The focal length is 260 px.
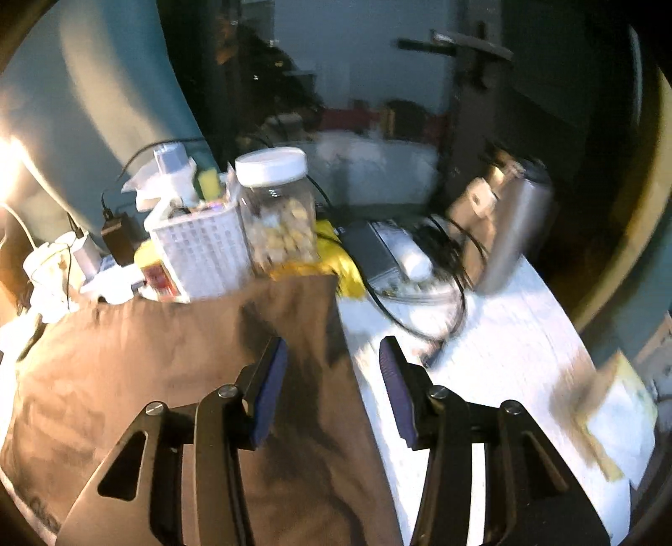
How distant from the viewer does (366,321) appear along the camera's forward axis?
0.836 feet

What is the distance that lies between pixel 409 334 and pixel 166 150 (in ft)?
0.99

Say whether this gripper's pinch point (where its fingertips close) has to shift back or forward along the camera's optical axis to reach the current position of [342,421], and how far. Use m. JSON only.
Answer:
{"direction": "forward", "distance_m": 0.049}

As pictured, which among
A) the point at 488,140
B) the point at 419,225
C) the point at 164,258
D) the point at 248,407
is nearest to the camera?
the point at 248,407

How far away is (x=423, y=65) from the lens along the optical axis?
0.880 feet

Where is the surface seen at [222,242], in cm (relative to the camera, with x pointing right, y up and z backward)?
(-10.4, 3.0, -22.8)

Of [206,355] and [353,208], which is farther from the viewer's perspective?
[353,208]

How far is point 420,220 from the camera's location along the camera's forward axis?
0.35m

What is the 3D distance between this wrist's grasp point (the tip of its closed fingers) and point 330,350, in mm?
96

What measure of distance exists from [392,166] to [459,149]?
11.5 cm

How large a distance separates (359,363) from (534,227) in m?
0.22

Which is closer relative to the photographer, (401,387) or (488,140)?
(401,387)

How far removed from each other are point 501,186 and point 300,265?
20.7cm

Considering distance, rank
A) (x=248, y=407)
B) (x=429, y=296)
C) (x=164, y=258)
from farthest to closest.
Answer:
(x=429, y=296) > (x=164, y=258) > (x=248, y=407)

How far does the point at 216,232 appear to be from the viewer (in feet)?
0.71

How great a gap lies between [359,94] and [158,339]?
0.39 m

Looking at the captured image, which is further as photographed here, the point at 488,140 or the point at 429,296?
the point at 429,296

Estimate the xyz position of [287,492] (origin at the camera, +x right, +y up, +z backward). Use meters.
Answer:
(-0.032, -0.154, -0.132)

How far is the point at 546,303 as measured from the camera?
0.25 meters

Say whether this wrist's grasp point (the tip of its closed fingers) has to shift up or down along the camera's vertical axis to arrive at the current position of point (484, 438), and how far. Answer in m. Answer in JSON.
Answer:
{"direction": "down", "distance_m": 0.017}

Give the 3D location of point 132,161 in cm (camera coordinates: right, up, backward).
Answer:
(-23.6, 13.2, -21.5)

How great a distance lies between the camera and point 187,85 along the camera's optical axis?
0.731 feet

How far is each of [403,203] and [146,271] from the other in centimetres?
38.6

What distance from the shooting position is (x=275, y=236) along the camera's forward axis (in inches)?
9.44

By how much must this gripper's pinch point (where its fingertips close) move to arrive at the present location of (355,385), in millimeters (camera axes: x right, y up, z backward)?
(18, -56, -72)

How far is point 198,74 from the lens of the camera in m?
0.22

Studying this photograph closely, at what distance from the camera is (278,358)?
10.1 centimetres
